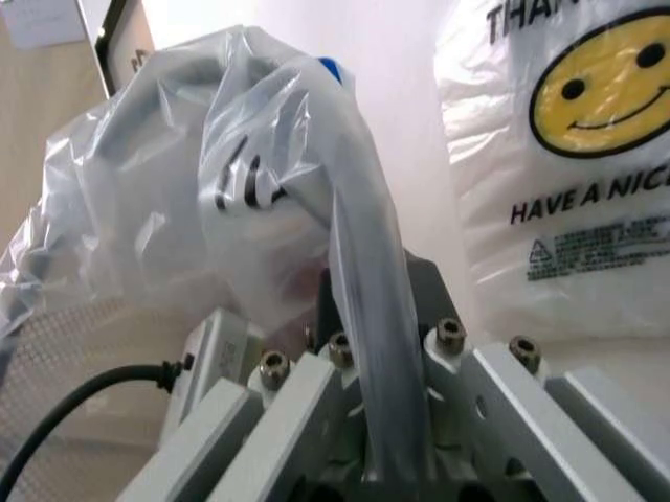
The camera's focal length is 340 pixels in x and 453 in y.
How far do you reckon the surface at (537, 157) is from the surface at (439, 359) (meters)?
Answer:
0.322 meters.
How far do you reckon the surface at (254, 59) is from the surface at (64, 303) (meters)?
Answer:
0.143 meters.
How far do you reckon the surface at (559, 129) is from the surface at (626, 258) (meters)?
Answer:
0.112 meters.
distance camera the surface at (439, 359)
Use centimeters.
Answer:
9.1 centimeters.
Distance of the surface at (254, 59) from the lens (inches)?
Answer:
4.6 inches.
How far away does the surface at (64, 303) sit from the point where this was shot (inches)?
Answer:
6.8 inches.
